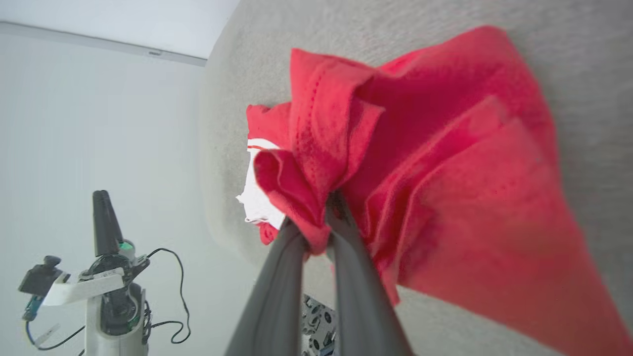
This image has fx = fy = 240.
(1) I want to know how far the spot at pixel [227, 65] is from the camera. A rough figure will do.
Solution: 45 cm.
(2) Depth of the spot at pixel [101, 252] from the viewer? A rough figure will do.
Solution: 31 cm.
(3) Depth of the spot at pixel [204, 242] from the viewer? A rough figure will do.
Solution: 88 cm.
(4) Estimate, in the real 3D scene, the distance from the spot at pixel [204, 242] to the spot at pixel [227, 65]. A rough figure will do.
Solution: 66 cm.
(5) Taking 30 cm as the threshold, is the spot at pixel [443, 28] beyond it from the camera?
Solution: No.
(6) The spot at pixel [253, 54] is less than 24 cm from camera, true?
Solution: No.
